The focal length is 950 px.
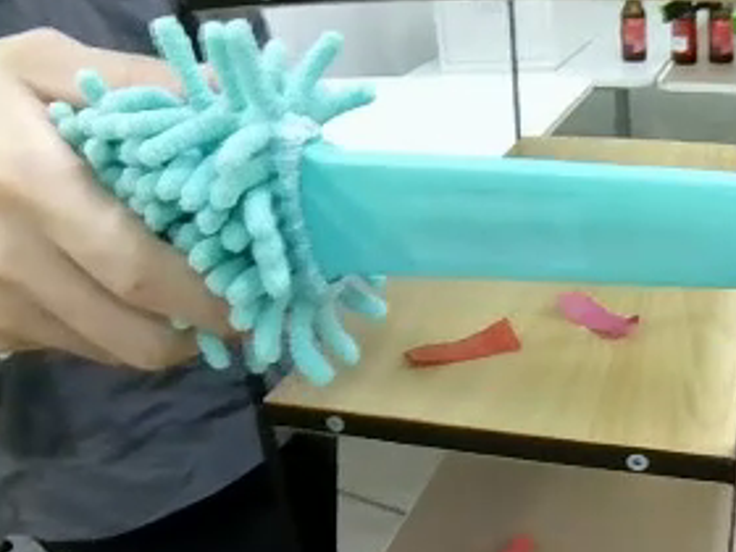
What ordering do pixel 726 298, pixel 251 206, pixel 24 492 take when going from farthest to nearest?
pixel 24 492, pixel 726 298, pixel 251 206

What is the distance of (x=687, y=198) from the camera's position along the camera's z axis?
193mm

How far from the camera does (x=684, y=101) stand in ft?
6.465

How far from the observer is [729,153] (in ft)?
2.148

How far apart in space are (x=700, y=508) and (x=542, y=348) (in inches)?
8.02

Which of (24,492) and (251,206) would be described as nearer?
(251,206)

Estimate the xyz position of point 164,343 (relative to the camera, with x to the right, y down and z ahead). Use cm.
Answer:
(-5.6, 1.8, 25.6)

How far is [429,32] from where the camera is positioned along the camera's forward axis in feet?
8.453

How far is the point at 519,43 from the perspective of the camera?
2.167m

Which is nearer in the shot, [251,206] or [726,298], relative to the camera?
[251,206]

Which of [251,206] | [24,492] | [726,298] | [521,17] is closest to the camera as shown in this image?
[251,206]

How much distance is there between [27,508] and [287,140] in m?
0.439

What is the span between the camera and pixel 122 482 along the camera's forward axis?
22.51 inches

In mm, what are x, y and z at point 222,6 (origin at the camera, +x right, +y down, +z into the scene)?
(-54, -97, 334)

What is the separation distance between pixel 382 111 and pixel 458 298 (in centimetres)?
108.7

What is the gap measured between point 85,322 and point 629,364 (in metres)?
0.238

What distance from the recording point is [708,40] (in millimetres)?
2053

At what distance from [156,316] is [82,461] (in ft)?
1.120

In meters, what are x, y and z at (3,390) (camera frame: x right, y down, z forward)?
(-0.206, 0.062, 0.512)

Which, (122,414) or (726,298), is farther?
(122,414)

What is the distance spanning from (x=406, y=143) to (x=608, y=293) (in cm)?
90.8

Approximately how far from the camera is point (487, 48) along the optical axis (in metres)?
2.167

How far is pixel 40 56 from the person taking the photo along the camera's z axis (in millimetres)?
257
